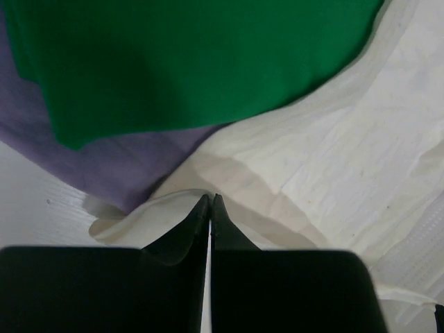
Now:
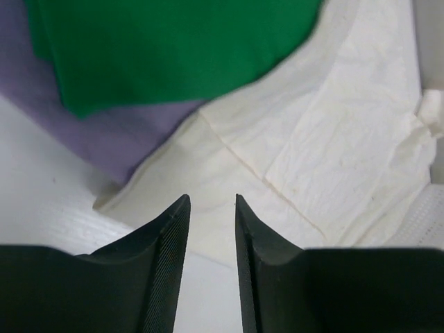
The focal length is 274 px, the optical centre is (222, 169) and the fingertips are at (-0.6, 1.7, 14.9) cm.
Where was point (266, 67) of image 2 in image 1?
[301, 88]
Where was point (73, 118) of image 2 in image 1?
[67, 150]
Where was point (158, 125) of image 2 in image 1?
[174, 148]
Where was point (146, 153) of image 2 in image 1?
[156, 177]
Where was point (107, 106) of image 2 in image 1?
[104, 136]
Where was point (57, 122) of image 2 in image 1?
[48, 153]
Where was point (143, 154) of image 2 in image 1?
[153, 178]
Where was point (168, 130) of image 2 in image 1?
[185, 152]
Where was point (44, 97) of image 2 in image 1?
[32, 127]
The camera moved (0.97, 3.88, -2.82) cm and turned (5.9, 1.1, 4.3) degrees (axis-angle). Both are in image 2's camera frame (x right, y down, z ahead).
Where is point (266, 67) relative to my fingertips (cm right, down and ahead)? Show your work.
In image 1: (301, 88)
Lens distortion: small
Corrected for the turn = (301, 88) rotated by (-5.9, -1.1, -4.3) degrees = (288, 113)
Parallax in y = 113 - 67 = 46 px
Pixels from centre = 113 - 169 = -56 px
Depth = (focal length * move down - pixels from centre * move ahead) / parallax = (274 * 3.88 - (-56) * (-2.82)) / 46 = (1063.12 - 157.92) / 46 = 905.2 / 46 = 19.7 cm
Right of the camera = (x - centre x) * depth / focal length = (266 - 222) * 19.7 / 274 = 3.2 cm
Down from the camera = (y - centre y) * depth / focal length = (67 - 169) * 19.7 / 274 = -7.3 cm
From the fingertips = (right, down, depth) - fingertips = (3.2, -7.3, 19.7) - (-0.6, 1.7, 14.9) = (3.8, -9.0, 4.8) cm
Between the fingers? no
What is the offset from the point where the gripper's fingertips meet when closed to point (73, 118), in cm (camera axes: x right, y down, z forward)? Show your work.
In image 1: (67, 150)
Lens distortion: small
Corrected for the turn = (67, 150) rotated by (-5.9, -1.1, -4.3) degrees = (60, 190)
Parallax in y = 190 - 118 = 72 px
Pixels from centre = 190 - 169 = 21 px
Depth = (focal length * move down - pixels from centre * move ahead) / parallax = (274 * 3.88 - 21 * (-2.82)) / 72 = (1063.12 - (-59.22)) / 72 = 1122.34 / 72 = 15.6 cm
Right of the camera = (x - centre x) * depth / focal length = (73 - 222) * 15.6 / 274 = -8.5 cm
Down from the camera = (y - centre y) * depth / focal length = (118 - 169) * 15.6 / 274 = -2.9 cm
From the fingertips = (right, down, depth) - fingertips = (-8.5, -2.9, 15.6) - (-0.6, 1.7, 14.9) = (-7.9, -4.6, 0.7) cm
Between the fingers? no
